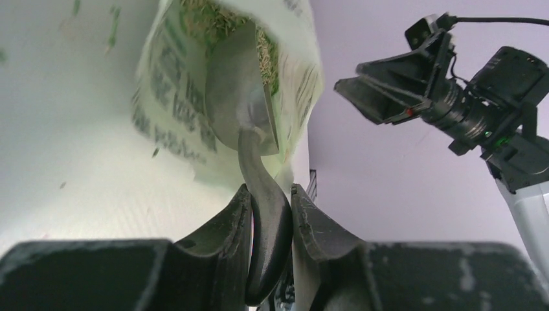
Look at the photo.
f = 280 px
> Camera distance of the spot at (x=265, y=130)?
16.3 cm
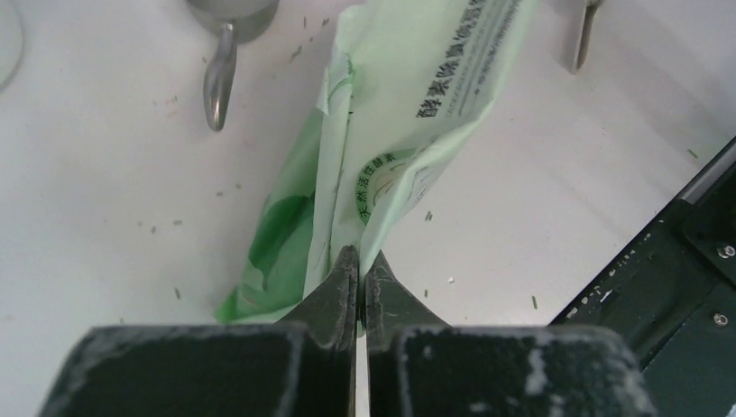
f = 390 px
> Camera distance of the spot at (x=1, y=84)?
31.4 cm
